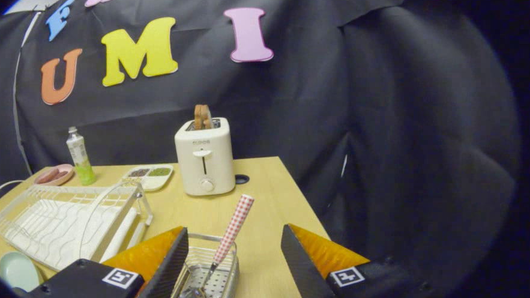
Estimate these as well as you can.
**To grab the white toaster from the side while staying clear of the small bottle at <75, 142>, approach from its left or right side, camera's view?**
right

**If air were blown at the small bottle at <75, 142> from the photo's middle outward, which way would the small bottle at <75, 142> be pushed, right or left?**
left

